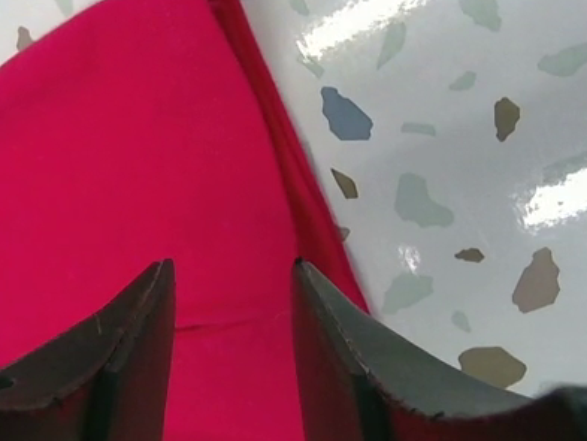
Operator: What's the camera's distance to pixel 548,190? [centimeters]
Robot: 18.8 centimetres
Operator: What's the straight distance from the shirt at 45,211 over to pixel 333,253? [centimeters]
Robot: 12.1 centimetres
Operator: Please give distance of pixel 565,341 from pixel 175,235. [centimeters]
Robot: 13.9 centimetres
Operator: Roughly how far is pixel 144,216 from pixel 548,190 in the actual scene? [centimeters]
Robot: 14.1 centimetres
